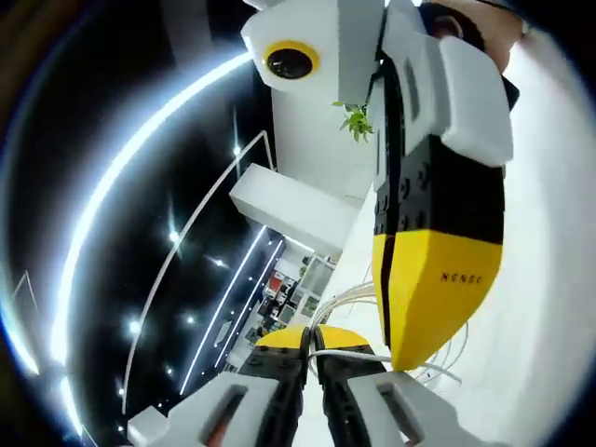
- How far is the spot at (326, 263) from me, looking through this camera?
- Relative to the camera, the spot at (326, 263) sits at a depth of 2.4 meters.
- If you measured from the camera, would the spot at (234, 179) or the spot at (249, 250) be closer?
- Between the spot at (234, 179) and the spot at (249, 250), the one more in the foreground is the spot at (234, 179).
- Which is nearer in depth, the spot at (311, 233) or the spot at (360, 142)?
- In this photo, of the spot at (311, 233) and the spot at (360, 142), the one closer to the camera is the spot at (360, 142).
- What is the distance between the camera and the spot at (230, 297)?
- The camera sees the spot at (230, 297) at a depth of 4.8 meters.
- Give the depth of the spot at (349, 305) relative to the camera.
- Along the camera's viewing axis, the spot at (349, 305) is 0.5 meters out.
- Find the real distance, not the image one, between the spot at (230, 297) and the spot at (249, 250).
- Between the spot at (230, 297) and the spot at (249, 250), the distance is 1.4 meters.
